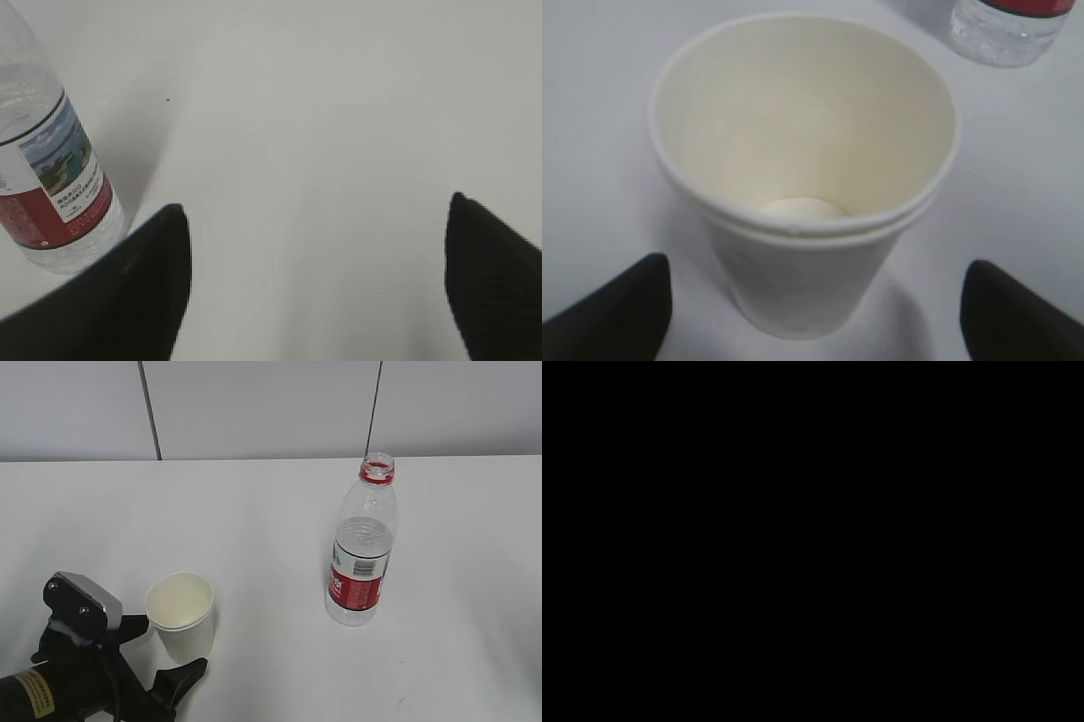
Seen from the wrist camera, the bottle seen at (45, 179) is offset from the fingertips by 5.6 in to the left.
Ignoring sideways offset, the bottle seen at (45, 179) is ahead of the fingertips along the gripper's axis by 5.3 in.
